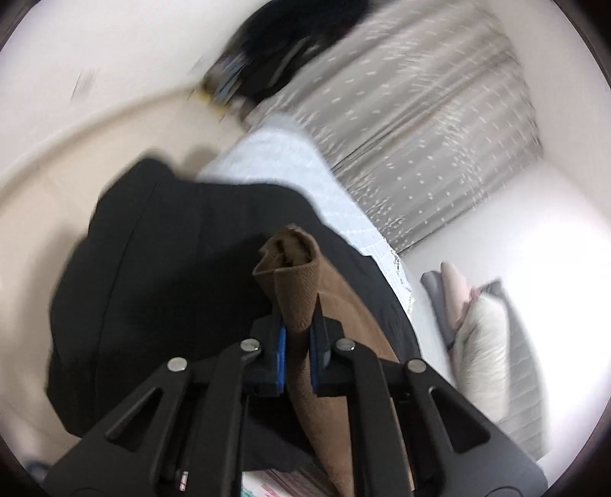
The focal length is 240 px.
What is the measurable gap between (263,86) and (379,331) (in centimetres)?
162.6

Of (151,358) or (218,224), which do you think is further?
(218,224)

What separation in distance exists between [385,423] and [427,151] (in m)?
2.245

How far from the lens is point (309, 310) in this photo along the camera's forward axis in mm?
95

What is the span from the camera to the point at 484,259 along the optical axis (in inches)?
71.92

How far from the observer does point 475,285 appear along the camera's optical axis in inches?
70.46

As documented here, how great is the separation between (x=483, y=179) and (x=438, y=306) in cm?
155.6

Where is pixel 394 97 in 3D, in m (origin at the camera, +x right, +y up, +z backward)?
(0.767, 1.138, -1.490)

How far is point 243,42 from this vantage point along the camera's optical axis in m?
1.061

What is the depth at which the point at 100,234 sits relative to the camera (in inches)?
5.36

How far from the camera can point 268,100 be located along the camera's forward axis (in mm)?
1524

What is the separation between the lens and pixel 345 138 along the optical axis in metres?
1.725

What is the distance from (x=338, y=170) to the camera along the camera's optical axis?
1.899 m

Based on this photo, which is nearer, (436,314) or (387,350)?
(387,350)

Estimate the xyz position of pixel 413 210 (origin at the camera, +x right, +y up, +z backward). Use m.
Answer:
(1.175, 0.325, -2.164)

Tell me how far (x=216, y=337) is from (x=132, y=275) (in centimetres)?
7.4

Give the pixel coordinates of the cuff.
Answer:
(290,268)

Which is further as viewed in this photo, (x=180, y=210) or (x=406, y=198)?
(x=406, y=198)

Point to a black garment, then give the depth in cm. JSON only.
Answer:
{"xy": [160, 275], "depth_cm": 15.1}
